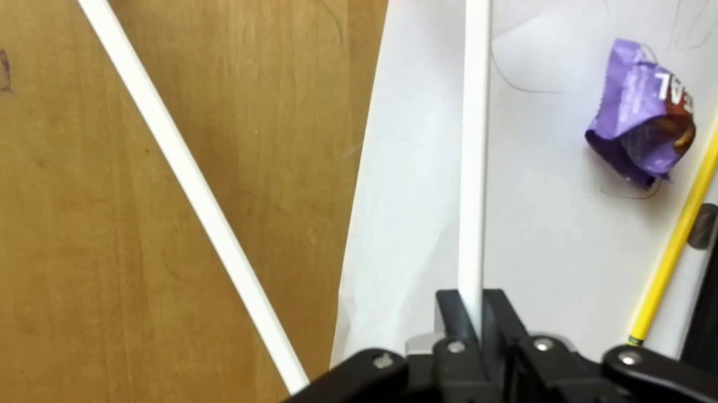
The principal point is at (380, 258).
Query: Give the purple wrapper's coordinates in the camera frame, in inches, with axes x right, y down, z forward.
Result: (4.4, -2.2, 8.9)
